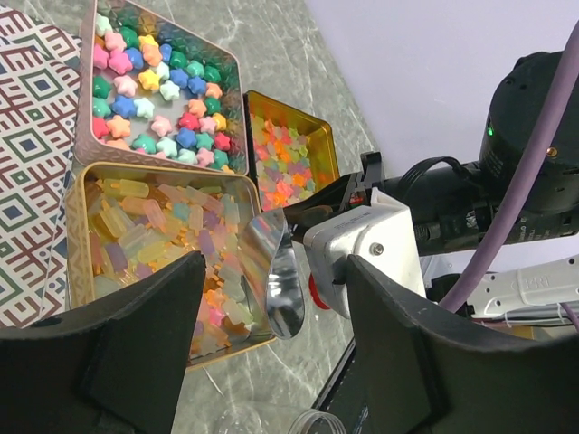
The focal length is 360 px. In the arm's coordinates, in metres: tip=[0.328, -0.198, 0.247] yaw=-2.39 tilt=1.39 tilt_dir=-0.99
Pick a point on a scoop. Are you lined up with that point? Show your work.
Scoop: pixel (282, 277)
Spot straight below the gripper: (100, 322)
Gap right in the picture: about 0.024 m
Gap up in the picture: about 0.002 m
Picture right, in the arm's axes = (cos(yaw), sin(yaw)) = (cos(-2.39), sin(-2.39)) = (-0.731, -0.683)
Picture up, in the arm's axes = (-sin(yaw), cos(yaw)) = (0.683, -0.731)
Move = gap right * picture right + gap up * picture up = 0.024 * (-0.731, -0.683) + 0.002 * (0.683, -0.731) = (-0.016, -0.018) m
New position = tip + move = (0.328, -0.198) + (-0.016, -0.018) = (0.312, -0.216) m
Distance to move = sqrt((-0.016)^2 + (-0.018)^2) = 0.024 m
Lined up (within 0.02 m)? 0.024 >= 0.02, so no
